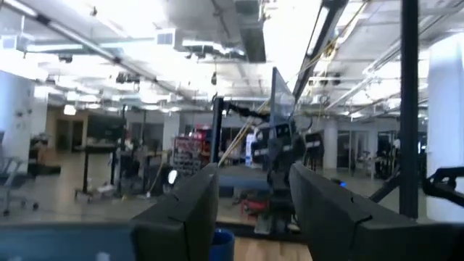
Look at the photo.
How far is it, along the gripper's heading, from the fingertips to the bin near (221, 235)?
A) 21 centimetres
B) 15 centimetres
C) 30 centimetres
D) 42 centimetres
Answer:
C)
how far left right up down to get on the bin
A) left 4 centimetres; down 32 centimetres
B) right 4 centimetres; up 32 centimetres
C) right 4 centimetres; down 32 centimetres
D) left 4 centimetres; up 32 centimetres
Answer:
A)
